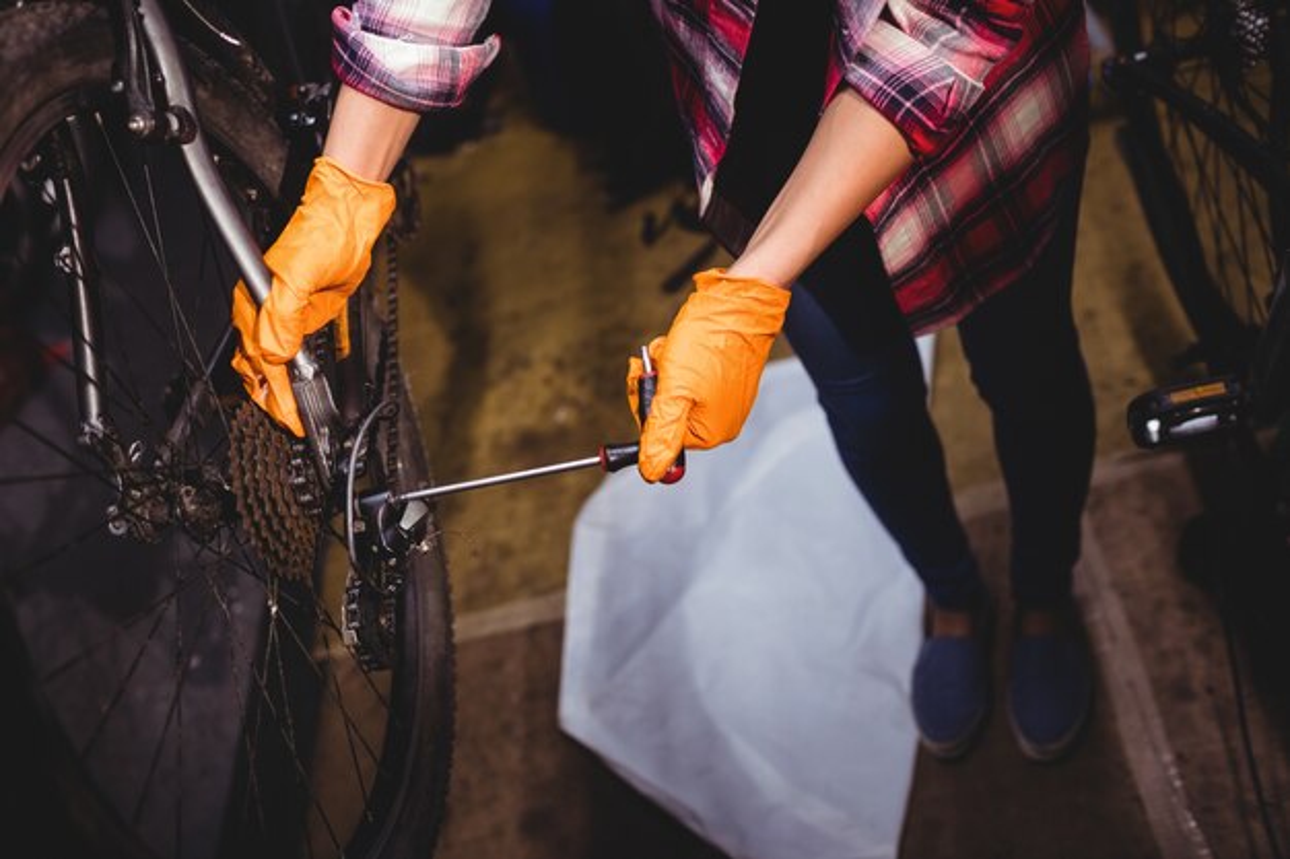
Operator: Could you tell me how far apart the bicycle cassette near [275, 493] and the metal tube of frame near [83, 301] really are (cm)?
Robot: 18.3 centimetres
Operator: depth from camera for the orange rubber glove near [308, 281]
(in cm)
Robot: 105.1 centimetres
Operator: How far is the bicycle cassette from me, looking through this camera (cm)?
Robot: 107.0 centimetres
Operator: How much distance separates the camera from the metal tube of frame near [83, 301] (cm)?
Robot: 109.3 centimetres
